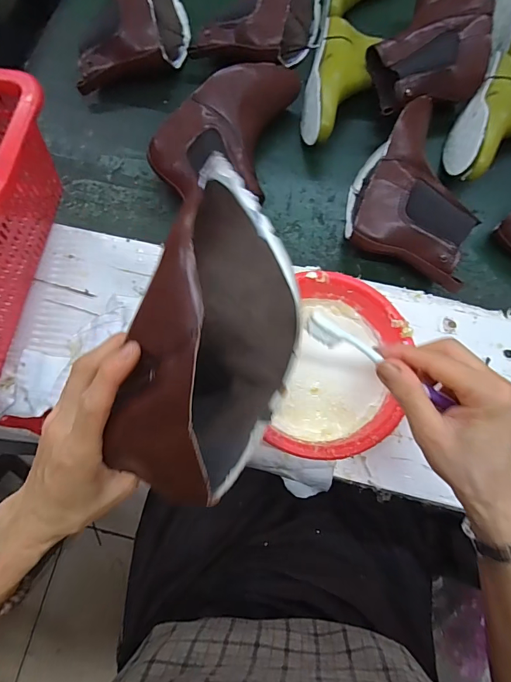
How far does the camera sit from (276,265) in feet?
1.044

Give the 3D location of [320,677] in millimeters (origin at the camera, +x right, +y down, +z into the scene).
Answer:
(40, 209, 244)

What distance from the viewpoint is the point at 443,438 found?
27.5 centimetres

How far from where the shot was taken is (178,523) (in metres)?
0.482

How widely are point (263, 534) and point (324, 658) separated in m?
0.213

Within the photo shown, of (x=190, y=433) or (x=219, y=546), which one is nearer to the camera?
(x=190, y=433)

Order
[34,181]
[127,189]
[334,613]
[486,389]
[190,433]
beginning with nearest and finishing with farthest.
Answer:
[190,433]
[486,389]
[334,613]
[34,181]
[127,189]

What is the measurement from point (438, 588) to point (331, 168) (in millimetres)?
702

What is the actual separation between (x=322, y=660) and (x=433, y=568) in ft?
1.629

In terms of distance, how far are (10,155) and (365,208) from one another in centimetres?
39.1

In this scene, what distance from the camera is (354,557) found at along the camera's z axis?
456 millimetres

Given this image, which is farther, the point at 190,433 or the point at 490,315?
the point at 490,315

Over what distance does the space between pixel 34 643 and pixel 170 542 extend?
0.926 meters

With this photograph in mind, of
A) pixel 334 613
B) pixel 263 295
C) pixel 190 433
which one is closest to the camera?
pixel 190 433

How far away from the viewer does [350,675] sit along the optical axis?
24.7 cm

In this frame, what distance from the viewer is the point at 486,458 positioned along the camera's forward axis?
0.865 feet

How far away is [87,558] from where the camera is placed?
1099 mm

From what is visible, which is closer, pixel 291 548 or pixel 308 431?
pixel 308 431

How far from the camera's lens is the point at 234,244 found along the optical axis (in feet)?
1.018

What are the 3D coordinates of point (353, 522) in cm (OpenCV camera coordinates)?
(12.0, 22.2, 48.2)

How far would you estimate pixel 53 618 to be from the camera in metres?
1.050

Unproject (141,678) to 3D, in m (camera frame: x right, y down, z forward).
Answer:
(-0.070, 0.205, 0.239)

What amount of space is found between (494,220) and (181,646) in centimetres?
61.2
